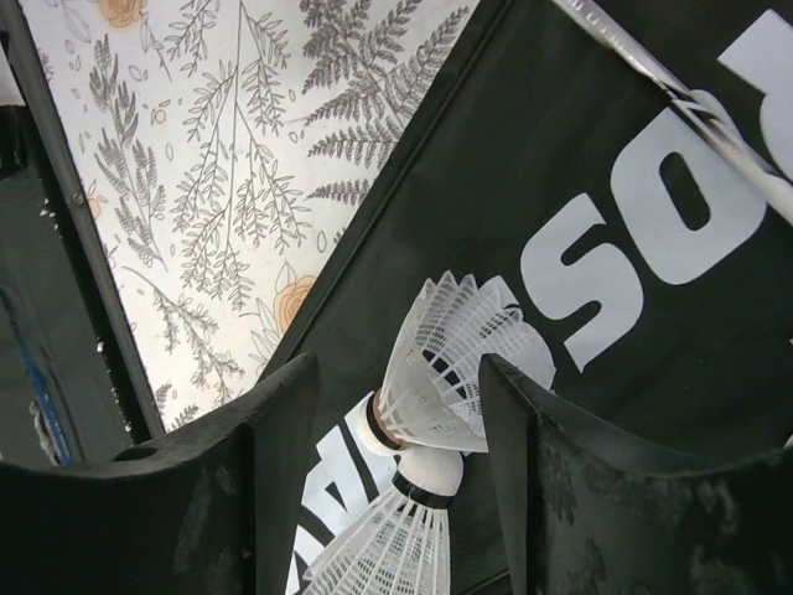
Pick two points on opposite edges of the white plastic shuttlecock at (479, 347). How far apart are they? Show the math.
Actual span ~ 6.5 cm
Endpoints: (431, 445), (508, 290)
Span in the image = sqrt((508 - 431)**2 + (445 - 290)**2) = 173 px
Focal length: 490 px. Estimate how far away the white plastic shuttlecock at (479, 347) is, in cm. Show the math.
Distance from the camera = focal length * actual span / span in the image = 490 * 6.5 / 173 = 18.4 cm
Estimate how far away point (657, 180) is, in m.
0.16
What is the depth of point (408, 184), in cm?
18.6
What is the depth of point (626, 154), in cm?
16.3
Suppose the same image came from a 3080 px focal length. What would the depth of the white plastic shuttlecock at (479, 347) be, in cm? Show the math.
Distance from the camera = focal length * actual span / span in the image = 3080 * 6.5 / 173 = 115.7 cm
